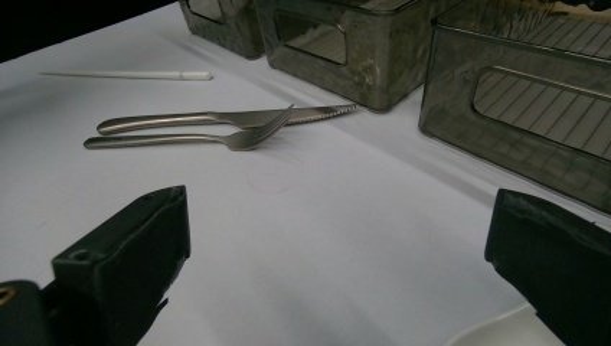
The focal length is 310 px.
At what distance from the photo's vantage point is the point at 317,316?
5.79 inches

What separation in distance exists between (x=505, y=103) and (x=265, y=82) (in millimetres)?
202

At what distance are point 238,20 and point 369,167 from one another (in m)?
0.212

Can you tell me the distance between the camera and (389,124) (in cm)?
23.4

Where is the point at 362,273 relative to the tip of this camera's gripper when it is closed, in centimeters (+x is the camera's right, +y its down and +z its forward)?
(2.0, 4.4, 4.6)

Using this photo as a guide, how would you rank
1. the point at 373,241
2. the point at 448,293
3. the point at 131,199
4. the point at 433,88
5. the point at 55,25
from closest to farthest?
the point at 448,293 < the point at 373,241 < the point at 433,88 < the point at 131,199 < the point at 55,25

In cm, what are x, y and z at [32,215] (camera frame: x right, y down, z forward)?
(-19.5, 3.1, 22.2)

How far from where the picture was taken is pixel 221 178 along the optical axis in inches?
8.70

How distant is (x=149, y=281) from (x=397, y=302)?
0.115 m

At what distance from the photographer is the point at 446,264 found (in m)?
0.155

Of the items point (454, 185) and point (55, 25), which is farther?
point (55, 25)

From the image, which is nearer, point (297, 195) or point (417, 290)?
point (417, 290)

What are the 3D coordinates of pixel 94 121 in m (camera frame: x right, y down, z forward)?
(-0.202, -0.049, 0.298)

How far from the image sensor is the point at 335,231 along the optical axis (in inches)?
7.00

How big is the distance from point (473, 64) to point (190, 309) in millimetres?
197

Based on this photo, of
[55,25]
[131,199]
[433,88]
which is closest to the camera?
[433,88]

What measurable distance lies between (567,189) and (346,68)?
0.160m

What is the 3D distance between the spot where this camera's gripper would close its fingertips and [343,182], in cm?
9.1

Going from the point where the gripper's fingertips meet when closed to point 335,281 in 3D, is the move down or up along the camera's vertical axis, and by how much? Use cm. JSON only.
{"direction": "down", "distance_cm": 4.8}

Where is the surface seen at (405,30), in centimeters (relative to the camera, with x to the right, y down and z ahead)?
(6.9, -9.7, 21.3)

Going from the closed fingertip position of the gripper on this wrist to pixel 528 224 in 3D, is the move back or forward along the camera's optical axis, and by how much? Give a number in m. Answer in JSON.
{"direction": "back", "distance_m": 0.042}

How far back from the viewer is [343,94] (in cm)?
26.1

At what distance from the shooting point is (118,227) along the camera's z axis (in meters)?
0.065

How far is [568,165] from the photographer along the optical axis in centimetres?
16.2

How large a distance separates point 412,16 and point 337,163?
111 millimetres

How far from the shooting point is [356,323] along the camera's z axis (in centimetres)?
14.2

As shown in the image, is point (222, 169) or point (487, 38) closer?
point (487, 38)
